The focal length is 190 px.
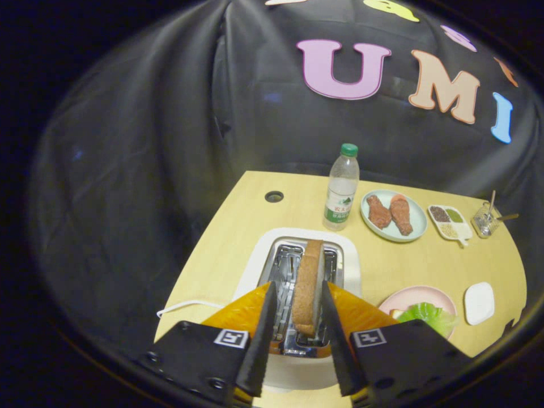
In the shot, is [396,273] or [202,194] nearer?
[396,273]

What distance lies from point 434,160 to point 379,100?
37.5cm

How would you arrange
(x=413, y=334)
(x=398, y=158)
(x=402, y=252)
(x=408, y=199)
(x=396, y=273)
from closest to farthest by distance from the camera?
(x=413, y=334)
(x=396, y=273)
(x=402, y=252)
(x=408, y=199)
(x=398, y=158)

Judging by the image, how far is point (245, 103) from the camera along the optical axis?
23.89 inches

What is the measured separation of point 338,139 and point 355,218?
0.384m

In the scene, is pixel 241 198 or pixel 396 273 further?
pixel 241 198

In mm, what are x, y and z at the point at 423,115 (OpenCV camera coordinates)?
(545, -402, 446)

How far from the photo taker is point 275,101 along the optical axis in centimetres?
60.0

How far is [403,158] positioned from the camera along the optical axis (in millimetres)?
595

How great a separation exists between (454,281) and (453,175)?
0.614 metres

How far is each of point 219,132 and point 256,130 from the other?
0.486ft

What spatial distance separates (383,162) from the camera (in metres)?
0.640

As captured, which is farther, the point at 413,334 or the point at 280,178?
the point at 280,178

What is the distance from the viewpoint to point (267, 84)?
554mm

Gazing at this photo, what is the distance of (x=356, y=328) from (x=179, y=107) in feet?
2.315

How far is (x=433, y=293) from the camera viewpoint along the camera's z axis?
0.218 m

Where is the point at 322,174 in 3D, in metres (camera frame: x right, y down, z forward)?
(0.210, -0.144, 0.761)

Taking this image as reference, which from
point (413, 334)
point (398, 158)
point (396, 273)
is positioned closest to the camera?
point (413, 334)

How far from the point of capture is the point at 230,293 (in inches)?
12.47

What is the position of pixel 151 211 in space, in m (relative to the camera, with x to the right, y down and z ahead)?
(-0.394, 0.023, 0.510)

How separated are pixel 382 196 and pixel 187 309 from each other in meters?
0.617

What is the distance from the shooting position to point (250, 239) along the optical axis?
431mm

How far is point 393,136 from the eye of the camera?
1.832ft
